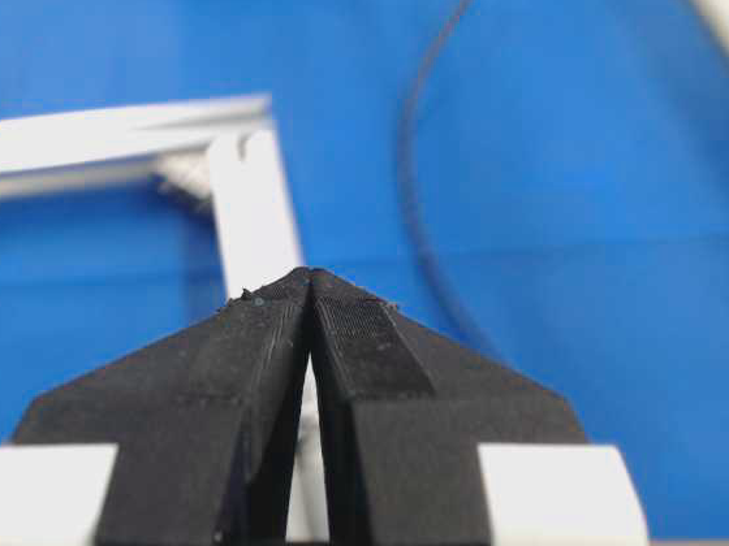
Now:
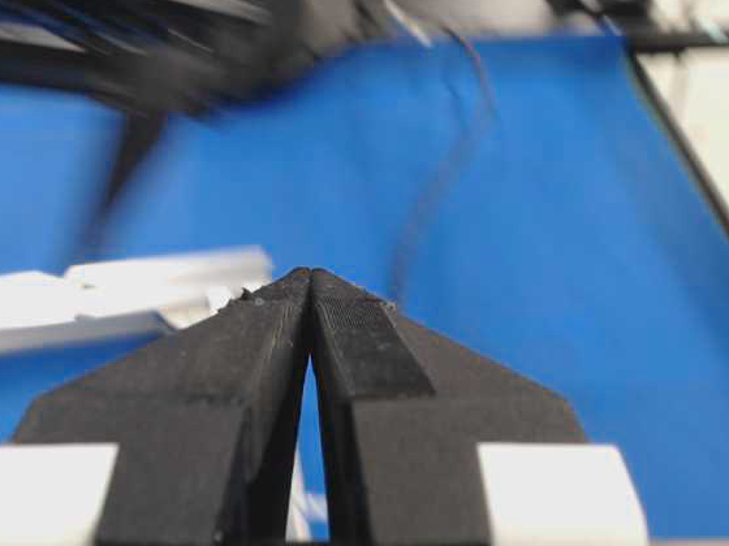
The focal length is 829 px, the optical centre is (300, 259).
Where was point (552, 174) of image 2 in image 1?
[560, 29]
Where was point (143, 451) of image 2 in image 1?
on the gripper
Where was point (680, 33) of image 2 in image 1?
out of view
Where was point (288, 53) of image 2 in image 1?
out of view
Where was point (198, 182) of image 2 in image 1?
[192, 35]
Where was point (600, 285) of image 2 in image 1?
[608, 137]
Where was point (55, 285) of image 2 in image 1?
[45, 130]
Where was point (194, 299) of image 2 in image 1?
[194, 144]
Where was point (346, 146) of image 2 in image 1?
[347, 0]
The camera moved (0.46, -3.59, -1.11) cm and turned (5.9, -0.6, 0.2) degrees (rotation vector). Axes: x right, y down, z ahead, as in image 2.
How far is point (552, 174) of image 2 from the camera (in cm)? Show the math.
In image 1: (560, 29)
Lens distortion: small
Corrected for the turn = (560, 29) rotated by (-5.9, 0.6, -0.2) degrees = (563, 117)
Shift in y = 117 - 174 = -57 px
Pixels from centre = 117 - 259 = -142 px
Depth = (focal length * move down - pixels from centre * move ahead) / shift = (829 * (-3.59) - (-142) * (-1.11)) / (-57) = (-2976.11 - 157.62) / (-57) = -3133.73 / (-57) = 55.0 cm
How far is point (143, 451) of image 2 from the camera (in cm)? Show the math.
In image 1: it moves with the camera, so can't triangulate
Depth ≈ 6.9 cm
